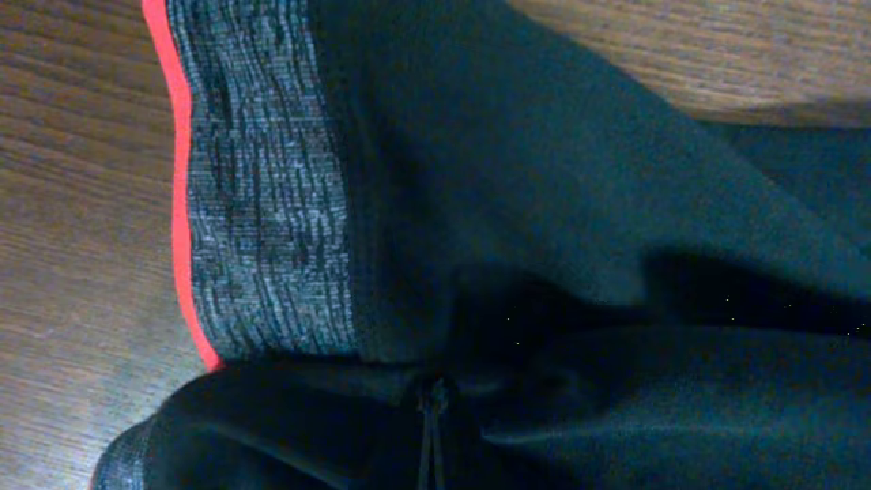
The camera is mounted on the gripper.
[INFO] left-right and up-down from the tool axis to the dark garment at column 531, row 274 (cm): right 2.4 / up 1.7
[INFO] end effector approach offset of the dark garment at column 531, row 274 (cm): 2.5
